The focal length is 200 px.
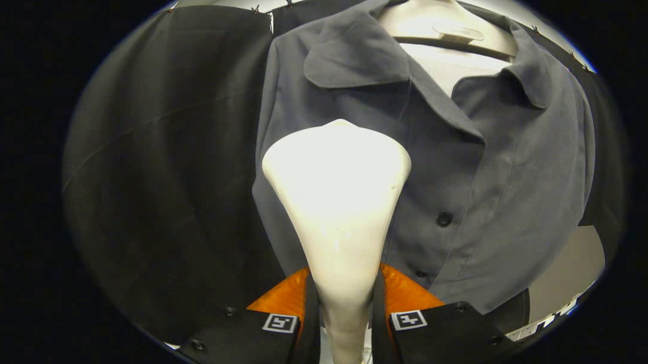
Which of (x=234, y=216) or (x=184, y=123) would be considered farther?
(x=234, y=216)

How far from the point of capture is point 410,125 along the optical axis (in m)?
0.134

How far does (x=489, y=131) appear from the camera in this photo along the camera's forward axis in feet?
0.350

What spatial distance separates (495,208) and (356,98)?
0.164 meters

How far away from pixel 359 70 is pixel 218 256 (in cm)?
83.3

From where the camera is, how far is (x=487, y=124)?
4.15 inches

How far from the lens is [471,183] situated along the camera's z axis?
0.128m

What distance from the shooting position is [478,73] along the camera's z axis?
0.093 meters

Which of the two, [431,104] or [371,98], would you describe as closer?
[431,104]

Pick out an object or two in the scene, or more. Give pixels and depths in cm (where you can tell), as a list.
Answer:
- grey shirt [495, 160]: 11.1 cm
- hanger [435, 14]
- steamer [337, 202]

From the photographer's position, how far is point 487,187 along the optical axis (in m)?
0.122

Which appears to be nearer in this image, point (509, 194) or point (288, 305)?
point (288, 305)

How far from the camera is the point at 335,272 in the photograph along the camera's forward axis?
0.103 metres

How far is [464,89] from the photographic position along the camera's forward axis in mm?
103

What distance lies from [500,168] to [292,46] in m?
0.237

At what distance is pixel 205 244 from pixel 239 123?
1.846 ft

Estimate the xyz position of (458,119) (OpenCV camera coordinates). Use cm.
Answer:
(9.1, -5.0, 10.5)

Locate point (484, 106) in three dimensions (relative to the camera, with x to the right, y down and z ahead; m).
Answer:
(0.120, -0.069, 0.101)
